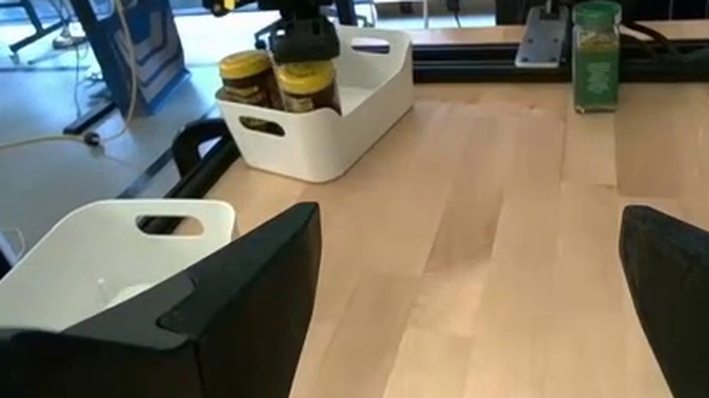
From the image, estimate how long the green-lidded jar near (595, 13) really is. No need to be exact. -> Best guess, 110 millimetres.
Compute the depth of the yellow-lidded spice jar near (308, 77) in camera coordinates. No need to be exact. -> The depth is 495 millimetres.
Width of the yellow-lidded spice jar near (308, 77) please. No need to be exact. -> 49 millimetres, roughly.
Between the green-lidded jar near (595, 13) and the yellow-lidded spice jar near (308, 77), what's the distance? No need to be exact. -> That's roughly 286 millimetres.
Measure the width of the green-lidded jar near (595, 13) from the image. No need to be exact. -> roughly 41 millimetres
